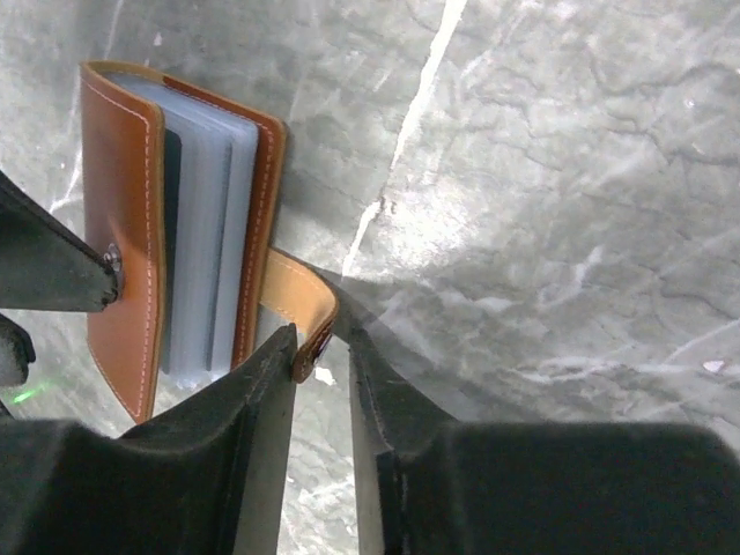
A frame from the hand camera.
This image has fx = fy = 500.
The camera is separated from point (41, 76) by 0.21 metres.
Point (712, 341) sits 0.10 metres from the camera.
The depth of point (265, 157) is 0.15 metres.
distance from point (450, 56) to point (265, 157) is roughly 0.06 metres
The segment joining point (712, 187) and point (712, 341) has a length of 0.03 metres.
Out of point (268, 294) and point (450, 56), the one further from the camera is point (268, 294).
